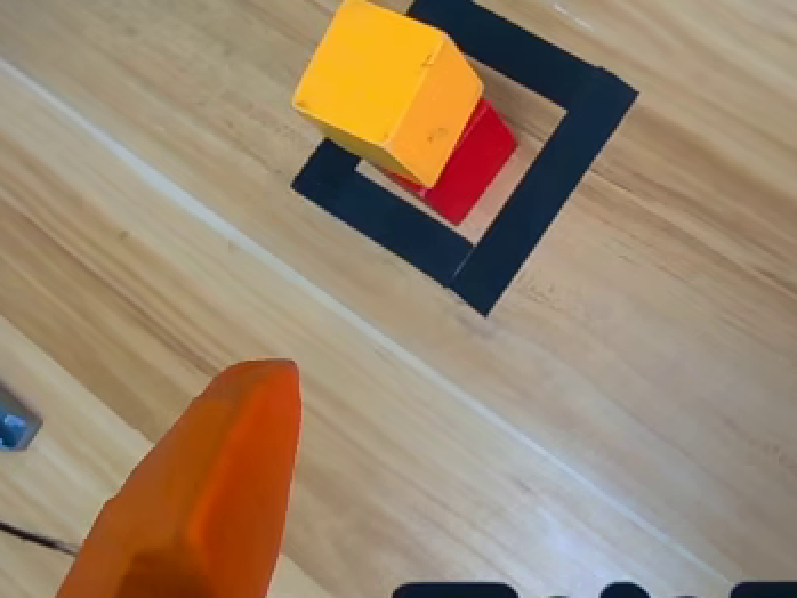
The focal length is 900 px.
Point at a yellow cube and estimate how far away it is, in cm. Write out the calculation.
Pixel: (389, 85)
Edge pixels: (318, 52), (465, 126)
Apparent span = √((465 - 318)² + (126 - 52)²) = 165 px
Actual span ≈ 5.2 cm
Distance from the camera = focal length · actual span / apparent span = 900 · 5.2 / 165 = 28.4 cm
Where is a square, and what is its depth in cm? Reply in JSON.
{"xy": [597, 101], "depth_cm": 33.9}
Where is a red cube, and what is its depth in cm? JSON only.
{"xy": [485, 147], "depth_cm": 32.2}
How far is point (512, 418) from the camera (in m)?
0.329
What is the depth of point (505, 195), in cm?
34.3
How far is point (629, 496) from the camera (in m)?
0.315
